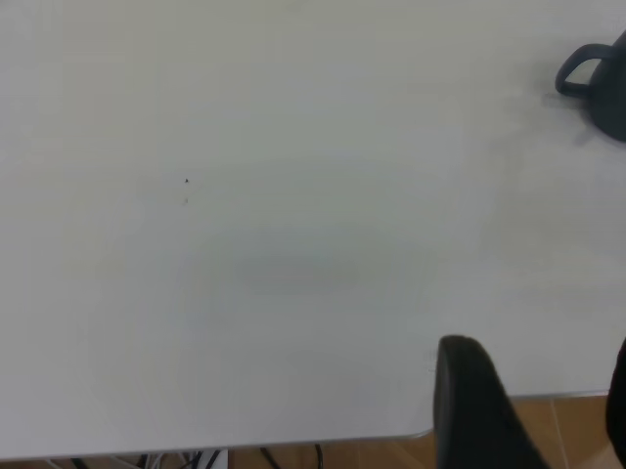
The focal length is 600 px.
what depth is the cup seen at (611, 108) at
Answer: Around 0.536 m
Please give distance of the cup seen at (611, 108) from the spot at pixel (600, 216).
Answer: Around 0.097 m
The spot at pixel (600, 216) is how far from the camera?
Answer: Around 0.529 m
